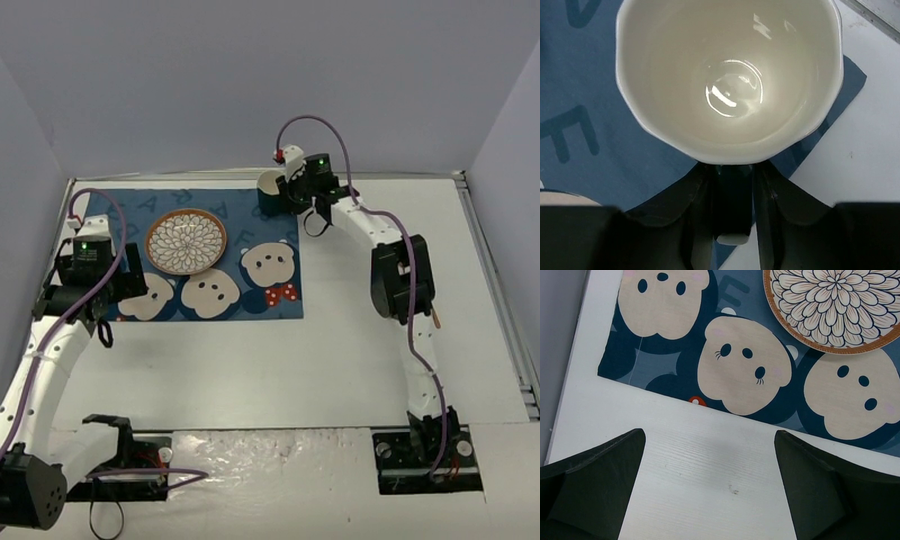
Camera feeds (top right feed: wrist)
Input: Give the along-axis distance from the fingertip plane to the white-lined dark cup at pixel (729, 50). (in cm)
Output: 3.1
